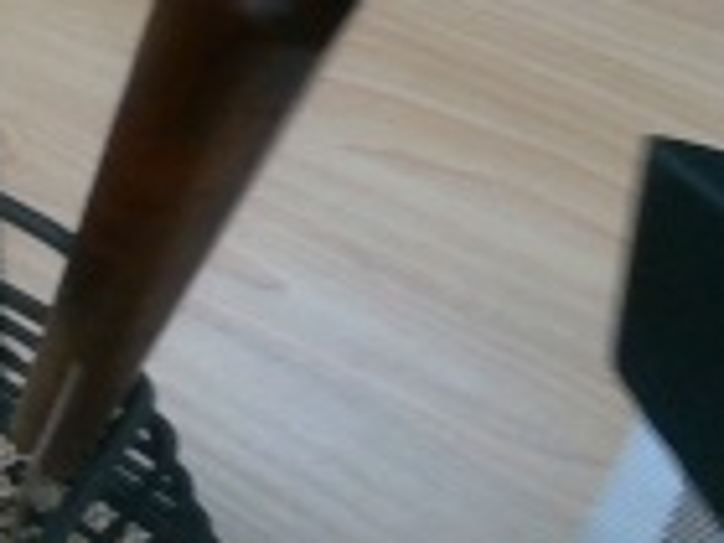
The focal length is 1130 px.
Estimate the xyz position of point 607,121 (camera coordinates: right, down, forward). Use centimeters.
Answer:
(6.5, -4.1, 31.4)

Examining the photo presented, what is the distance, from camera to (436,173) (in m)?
0.308

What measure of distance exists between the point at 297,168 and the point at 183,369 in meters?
0.067

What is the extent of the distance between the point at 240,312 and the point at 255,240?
0.022 m

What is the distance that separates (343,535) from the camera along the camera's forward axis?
0.259 metres

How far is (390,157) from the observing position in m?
0.312

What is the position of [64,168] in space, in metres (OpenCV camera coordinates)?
(-0.086, -0.030, 0.316)

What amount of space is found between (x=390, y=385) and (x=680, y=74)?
0.403ft

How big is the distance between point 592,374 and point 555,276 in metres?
0.027

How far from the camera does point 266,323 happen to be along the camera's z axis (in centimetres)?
28.7

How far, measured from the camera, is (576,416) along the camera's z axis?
0.891 feet

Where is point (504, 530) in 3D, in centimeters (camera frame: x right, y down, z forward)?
(3.0, 5.6, 25.9)

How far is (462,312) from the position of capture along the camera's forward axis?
28.7 centimetres

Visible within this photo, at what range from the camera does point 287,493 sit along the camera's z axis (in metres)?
0.265

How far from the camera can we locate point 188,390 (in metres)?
0.279

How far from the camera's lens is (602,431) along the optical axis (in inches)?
10.60
